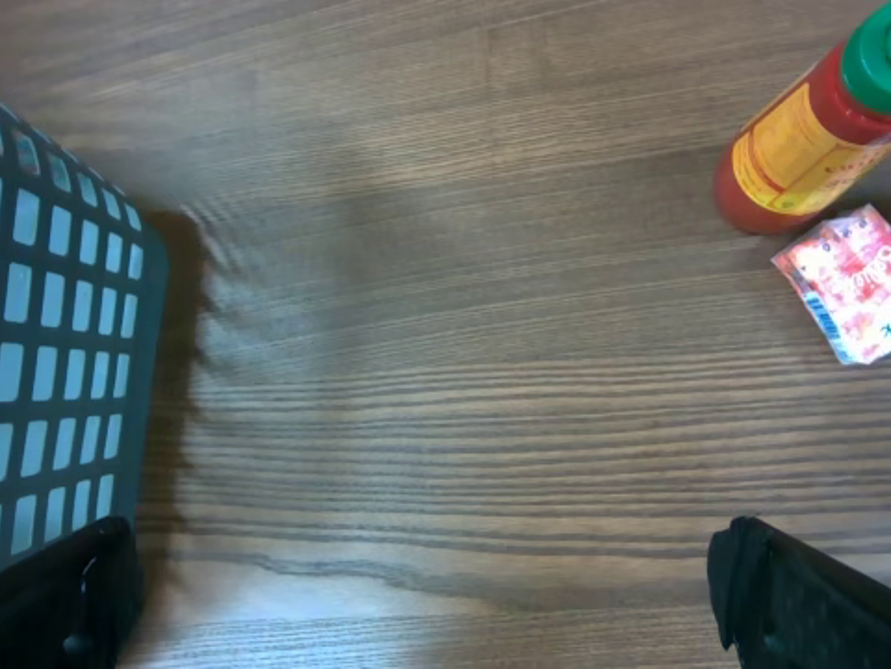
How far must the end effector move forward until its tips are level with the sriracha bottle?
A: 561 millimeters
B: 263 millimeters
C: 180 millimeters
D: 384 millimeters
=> C
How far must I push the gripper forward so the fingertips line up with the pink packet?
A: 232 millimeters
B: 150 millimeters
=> A
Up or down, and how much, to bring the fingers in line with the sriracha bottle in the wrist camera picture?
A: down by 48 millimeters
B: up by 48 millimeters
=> B
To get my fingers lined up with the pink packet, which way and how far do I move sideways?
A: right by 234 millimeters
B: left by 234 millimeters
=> A
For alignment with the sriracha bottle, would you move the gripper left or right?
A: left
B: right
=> B
